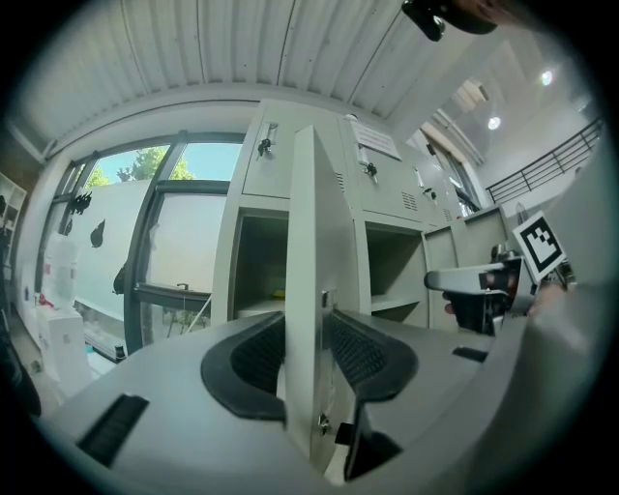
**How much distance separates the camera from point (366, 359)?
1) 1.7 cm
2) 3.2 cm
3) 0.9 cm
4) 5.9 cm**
4)

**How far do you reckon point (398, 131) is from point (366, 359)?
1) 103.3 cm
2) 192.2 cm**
2)

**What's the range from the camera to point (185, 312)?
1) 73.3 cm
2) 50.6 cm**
1)

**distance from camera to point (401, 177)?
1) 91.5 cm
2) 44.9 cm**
2)

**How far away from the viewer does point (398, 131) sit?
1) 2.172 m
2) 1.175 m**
2)

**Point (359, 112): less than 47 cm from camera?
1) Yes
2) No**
2)

